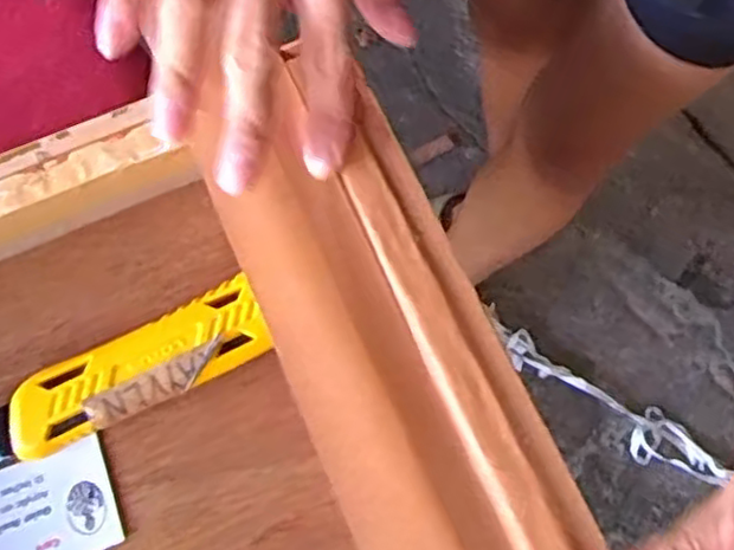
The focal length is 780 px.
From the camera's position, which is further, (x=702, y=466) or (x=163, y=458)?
(x=702, y=466)

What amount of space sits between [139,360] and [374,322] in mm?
96

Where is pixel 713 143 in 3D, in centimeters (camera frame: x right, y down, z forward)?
(53.5, -20.3, 116.5)

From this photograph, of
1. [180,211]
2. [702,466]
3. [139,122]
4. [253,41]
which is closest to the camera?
[253,41]

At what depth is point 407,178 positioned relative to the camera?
31.5 centimetres

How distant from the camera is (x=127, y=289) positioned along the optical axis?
343 millimetres

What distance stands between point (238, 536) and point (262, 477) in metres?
0.023

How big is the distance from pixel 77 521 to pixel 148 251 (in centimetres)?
11.1

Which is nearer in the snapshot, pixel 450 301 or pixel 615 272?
pixel 450 301

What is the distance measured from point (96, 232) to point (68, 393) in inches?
2.87

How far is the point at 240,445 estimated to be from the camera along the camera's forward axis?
1.062 ft

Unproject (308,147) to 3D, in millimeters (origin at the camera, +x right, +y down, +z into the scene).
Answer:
(-23, -51, 305)

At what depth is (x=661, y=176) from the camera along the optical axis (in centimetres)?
113.6

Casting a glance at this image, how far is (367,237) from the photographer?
1.012 feet

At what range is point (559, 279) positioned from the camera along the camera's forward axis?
44.02 inches

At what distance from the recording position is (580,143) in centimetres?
61.5

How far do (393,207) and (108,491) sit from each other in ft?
0.521

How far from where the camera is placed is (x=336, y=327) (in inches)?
11.67

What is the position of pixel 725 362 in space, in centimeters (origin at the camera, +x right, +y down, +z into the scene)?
(50.8, 12.4, 109.1)

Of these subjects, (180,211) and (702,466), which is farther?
(702,466)

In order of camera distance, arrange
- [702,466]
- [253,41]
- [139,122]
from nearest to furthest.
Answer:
[253,41] → [139,122] → [702,466]

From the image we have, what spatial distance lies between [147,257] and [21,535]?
0.388ft

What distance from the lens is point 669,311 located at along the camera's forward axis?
3.640 feet
